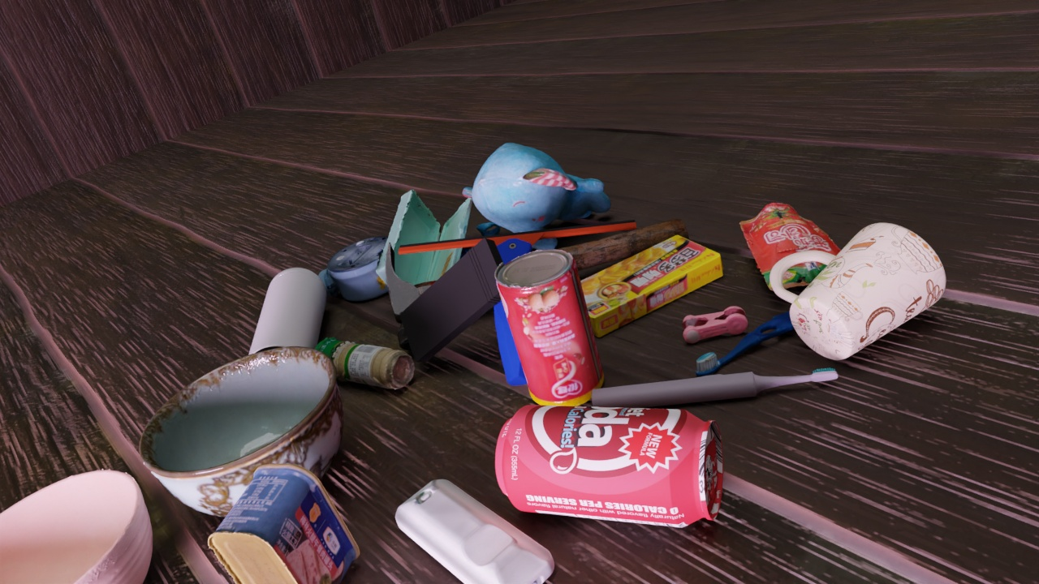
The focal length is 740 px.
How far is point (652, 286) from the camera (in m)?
0.740
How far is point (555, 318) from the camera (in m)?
0.590
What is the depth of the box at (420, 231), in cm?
90.2
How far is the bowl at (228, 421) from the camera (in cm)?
61.1
